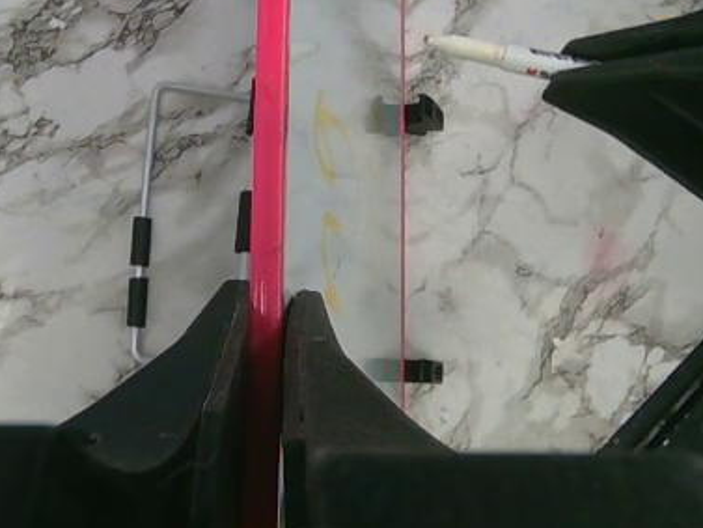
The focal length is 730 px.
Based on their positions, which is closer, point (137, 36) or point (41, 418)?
point (41, 418)

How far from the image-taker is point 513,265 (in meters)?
0.48

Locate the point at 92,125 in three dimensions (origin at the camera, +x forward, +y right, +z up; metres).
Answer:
(0.381, -0.140, 0.074)

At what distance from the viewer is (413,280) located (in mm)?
448

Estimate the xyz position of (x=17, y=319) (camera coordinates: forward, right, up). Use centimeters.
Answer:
(35.9, -16.9, -2.8)

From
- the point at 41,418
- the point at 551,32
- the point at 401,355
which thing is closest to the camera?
the point at 41,418

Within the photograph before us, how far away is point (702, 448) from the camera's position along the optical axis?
52.3 cm

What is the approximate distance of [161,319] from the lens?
1.271 ft

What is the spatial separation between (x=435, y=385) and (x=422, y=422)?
0.02 meters

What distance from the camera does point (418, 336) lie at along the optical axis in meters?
0.45

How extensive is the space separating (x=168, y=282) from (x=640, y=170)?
13.39 inches

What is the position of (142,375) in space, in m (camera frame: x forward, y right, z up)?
(0.094, -0.027, -0.015)

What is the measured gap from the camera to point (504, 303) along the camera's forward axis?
0.47m

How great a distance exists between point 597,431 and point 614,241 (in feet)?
0.42

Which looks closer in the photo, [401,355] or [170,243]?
[170,243]

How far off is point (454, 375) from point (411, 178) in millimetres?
123

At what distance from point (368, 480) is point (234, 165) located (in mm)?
388

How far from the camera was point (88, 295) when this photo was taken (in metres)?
0.37

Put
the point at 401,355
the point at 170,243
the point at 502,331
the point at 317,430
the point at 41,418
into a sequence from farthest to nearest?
the point at 502,331 → the point at 401,355 → the point at 170,243 → the point at 41,418 → the point at 317,430

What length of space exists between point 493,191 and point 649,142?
0.21 meters

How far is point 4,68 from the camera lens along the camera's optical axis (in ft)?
1.20

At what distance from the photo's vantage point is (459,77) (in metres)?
0.47

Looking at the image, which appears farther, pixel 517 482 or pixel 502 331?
pixel 502 331
